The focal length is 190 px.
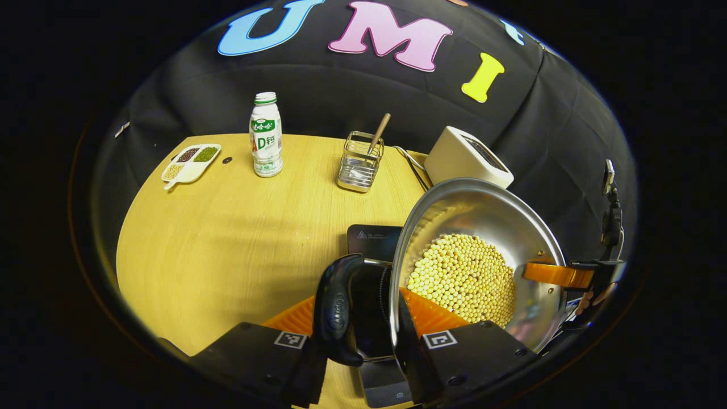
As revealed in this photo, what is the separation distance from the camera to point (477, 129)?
2.158 ft

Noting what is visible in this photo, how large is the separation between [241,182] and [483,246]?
0.474 meters

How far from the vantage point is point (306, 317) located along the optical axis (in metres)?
0.085

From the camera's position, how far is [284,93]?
1.444ft

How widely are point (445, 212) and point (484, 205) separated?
0.202ft

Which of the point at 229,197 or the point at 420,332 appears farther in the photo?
the point at 229,197

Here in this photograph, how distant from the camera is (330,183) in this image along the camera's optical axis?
0.388 m

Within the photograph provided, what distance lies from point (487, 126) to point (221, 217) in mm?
1059

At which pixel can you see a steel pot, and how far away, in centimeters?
(488, 221), 21.0 centimeters

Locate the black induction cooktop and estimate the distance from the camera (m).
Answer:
(372, 238), 0.245 m

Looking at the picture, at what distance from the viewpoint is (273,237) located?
10.33 inches

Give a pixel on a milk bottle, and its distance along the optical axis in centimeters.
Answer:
[266,136], 28.1 centimeters

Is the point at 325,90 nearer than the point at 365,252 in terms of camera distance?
No

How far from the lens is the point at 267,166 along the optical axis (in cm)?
33.9

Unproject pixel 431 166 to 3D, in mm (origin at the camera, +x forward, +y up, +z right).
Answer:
(479, 134, 193)

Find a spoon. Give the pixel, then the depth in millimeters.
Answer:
(379, 132), 373 millimeters

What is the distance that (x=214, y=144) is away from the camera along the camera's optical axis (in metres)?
0.361

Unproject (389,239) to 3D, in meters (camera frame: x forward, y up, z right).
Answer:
(0.250, -0.051, 0.037)

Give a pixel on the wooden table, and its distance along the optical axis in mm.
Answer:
(227, 238), 241 mm

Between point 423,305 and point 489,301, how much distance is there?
14.1 cm

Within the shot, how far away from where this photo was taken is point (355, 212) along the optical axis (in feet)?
1.131

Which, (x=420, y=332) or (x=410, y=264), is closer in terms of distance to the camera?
(x=420, y=332)
